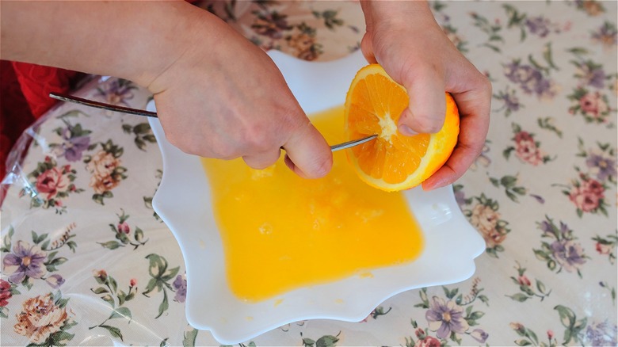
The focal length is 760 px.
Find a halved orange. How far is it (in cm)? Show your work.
Location: (392, 145)
Endpoints: (352, 81), (427, 177)
Size in pixels = √((427 − 352)² + (177 − 81)²) = 122 px
Real size ≈ 7.3 cm
Distance from the camera = focal length × real size / size in pixels = 760 × 7.3 / 122 = 45.5 cm
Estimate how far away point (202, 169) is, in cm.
48.4
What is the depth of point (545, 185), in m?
0.522
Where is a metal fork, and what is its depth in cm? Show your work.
Location: (154, 114)
Endpoints: (49, 95), (375, 138)
Size in pixels = √((375 − 49)² + (138 − 95)²) = 329 px
Real size ≈ 17.7 cm
Distance from the camera = focal length × real size / size in pixels = 760 × 17.7 / 329 = 40.9 cm
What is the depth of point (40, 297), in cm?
44.7
